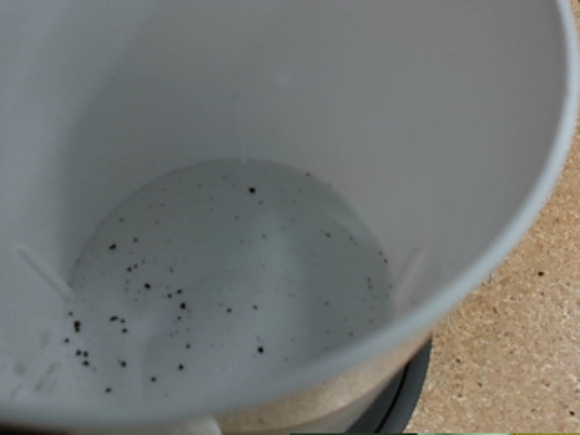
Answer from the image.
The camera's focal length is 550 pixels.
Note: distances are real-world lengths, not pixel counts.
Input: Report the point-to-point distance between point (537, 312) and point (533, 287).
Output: 0.9 centimetres
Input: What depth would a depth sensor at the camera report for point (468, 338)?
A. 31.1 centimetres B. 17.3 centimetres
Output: B
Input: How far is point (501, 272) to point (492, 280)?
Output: 0.4 centimetres
